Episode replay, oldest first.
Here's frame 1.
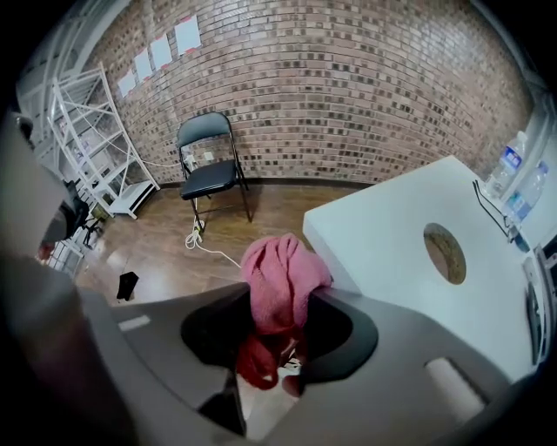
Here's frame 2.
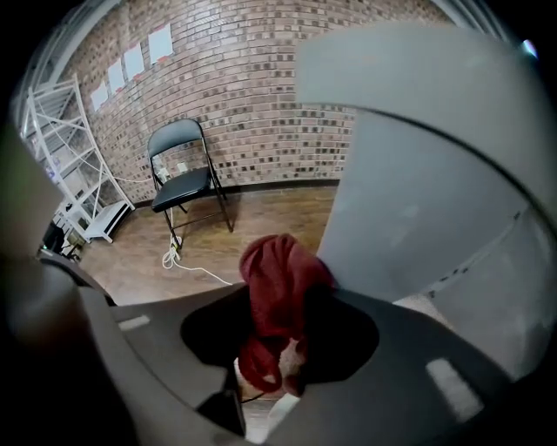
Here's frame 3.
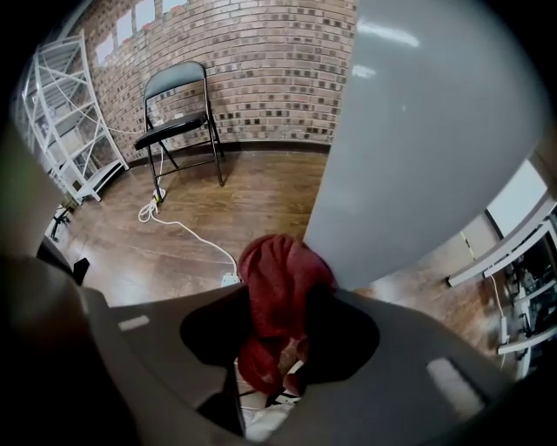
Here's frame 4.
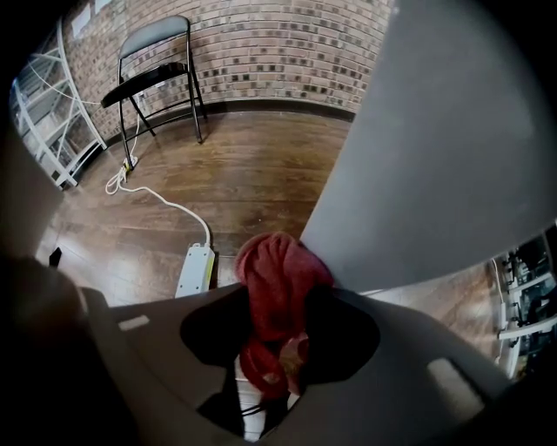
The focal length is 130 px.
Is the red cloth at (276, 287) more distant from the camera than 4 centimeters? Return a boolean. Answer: True
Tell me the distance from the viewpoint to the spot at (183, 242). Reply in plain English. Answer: About 30 centimeters from the camera.
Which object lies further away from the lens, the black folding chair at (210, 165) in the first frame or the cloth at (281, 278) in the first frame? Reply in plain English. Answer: Probably the black folding chair.
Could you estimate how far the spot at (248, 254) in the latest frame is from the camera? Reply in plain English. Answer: The spot at (248, 254) in the latest frame sits about 10 centimeters away.
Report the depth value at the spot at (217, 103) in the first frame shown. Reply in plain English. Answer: Looks like 79 centimeters.
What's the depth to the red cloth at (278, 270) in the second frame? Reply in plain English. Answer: 9 centimeters or so.
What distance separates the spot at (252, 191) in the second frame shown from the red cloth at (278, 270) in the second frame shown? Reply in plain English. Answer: Around 131 centimeters.
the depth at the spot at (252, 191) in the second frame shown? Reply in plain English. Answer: That's 133 centimeters.
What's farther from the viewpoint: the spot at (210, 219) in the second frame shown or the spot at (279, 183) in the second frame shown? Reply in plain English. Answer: That would be the spot at (279, 183) in the second frame shown.
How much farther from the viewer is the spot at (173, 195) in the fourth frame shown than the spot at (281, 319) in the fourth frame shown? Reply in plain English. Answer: That's about 30 centimeters.
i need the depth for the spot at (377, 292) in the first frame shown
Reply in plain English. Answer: Roughly 6 centimeters.
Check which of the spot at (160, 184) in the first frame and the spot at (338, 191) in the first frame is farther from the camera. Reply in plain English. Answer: The spot at (160, 184) in the first frame, by depth.
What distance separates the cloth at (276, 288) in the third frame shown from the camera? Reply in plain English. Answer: Estimated at 8 centimeters.
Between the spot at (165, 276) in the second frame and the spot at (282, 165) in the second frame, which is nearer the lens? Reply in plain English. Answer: The nearer one is the spot at (165, 276) in the second frame.
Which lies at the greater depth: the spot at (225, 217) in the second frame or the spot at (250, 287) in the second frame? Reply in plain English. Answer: That would be the spot at (225, 217) in the second frame.
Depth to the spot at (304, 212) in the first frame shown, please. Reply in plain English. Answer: 112 centimeters.
